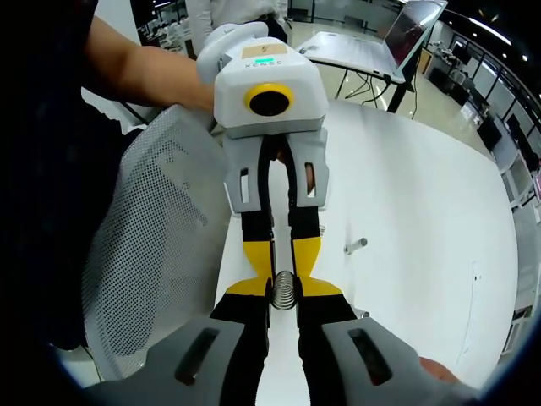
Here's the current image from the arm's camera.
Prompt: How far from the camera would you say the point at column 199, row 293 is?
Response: 262 mm.

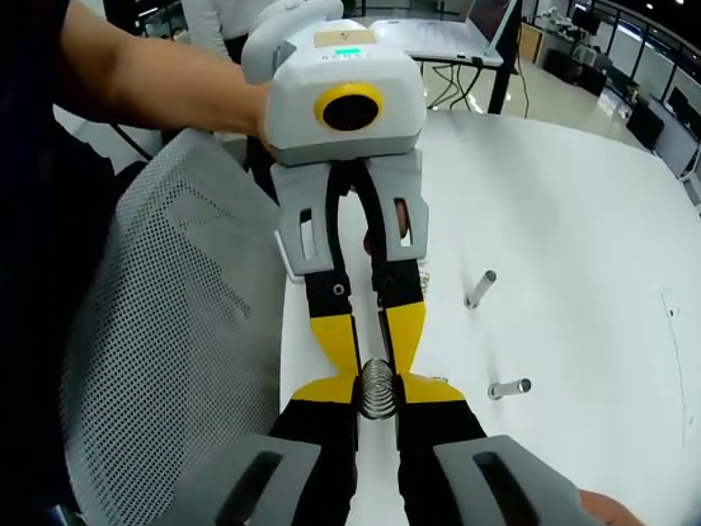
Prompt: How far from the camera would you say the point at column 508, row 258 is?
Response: 276 mm.

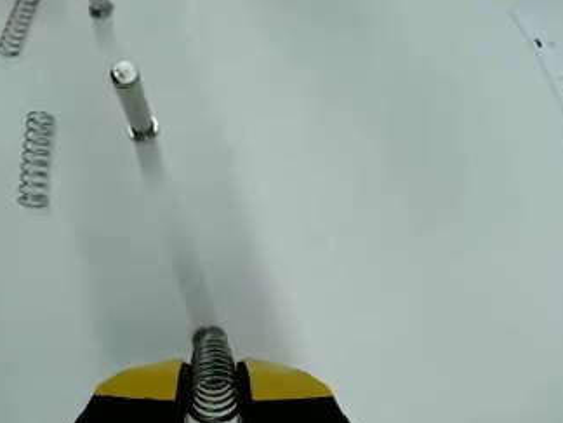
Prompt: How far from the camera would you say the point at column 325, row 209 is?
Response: 195 mm.

